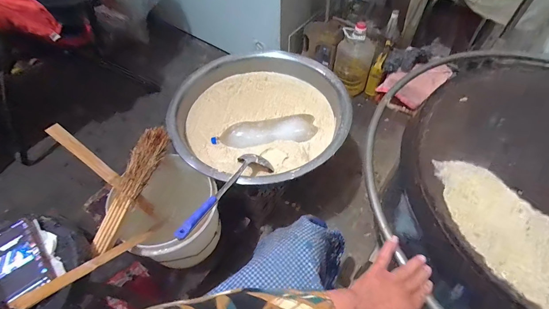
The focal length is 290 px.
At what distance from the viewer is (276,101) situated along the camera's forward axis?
96.0 cm

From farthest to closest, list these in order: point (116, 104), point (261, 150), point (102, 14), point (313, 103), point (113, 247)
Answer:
point (116, 104) > point (102, 14) > point (313, 103) > point (261, 150) > point (113, 247)

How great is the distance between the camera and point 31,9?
796mm

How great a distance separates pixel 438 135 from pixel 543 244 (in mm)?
246

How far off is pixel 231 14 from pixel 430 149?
1940 mm

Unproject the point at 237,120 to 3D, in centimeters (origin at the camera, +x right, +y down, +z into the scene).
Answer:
(-11.9, -10.9, 91.6)

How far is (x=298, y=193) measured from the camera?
1.104 m

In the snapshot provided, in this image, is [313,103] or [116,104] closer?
[313,103]

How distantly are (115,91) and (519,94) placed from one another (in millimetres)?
1609

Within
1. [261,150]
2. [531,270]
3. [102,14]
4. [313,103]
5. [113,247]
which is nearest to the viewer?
[531,270]

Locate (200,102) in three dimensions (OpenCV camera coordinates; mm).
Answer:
(-244, -170, 939)

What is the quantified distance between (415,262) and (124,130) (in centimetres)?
132.3

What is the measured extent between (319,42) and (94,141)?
1.127 metres

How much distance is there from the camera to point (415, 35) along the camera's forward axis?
119.7 cm

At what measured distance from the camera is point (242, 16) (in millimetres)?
2168

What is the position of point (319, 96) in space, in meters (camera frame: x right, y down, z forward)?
(0.152, -0.193, 0.954)

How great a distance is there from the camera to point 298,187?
1102 mm

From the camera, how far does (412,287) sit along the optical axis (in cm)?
41.1

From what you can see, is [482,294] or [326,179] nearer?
[482,294]

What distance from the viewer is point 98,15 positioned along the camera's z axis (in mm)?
1040

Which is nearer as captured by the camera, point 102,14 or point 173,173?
point 173,173

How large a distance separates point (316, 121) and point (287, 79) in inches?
7.80

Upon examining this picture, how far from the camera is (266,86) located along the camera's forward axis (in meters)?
0.985
